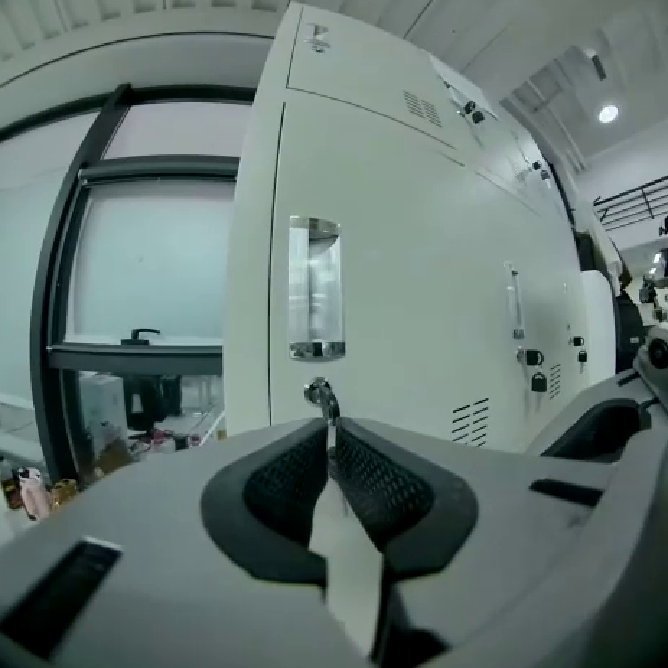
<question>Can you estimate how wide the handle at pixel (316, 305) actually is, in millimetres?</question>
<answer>40 mm.</answer>
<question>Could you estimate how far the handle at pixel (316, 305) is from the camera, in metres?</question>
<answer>0.162 m.</answer>
